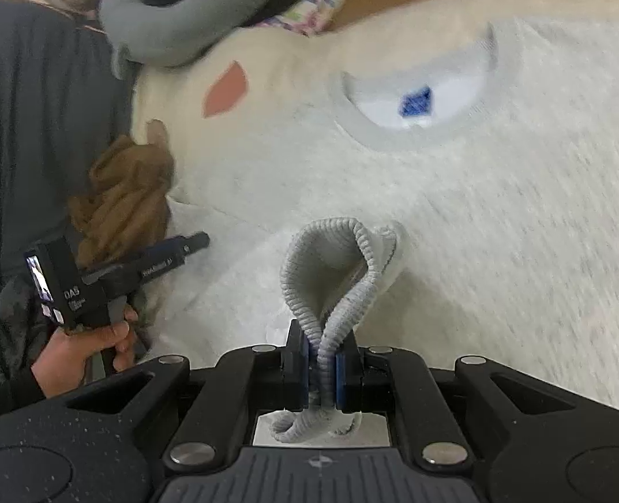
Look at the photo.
Which is nearer to us in this shot, the light grey sweatshirt at (x=587, y=195) or the spot at pixel (x=495, y=46)? the light grey sweatshirt at (x=587, y=195)
Checking: how far is the blue label at (x=417, y=104) from my camera right now? around 0.335 m
Has the spot at pixel (x=246, y=36) got more than 0.4 m of space between it and the camera? Yes or no? yes
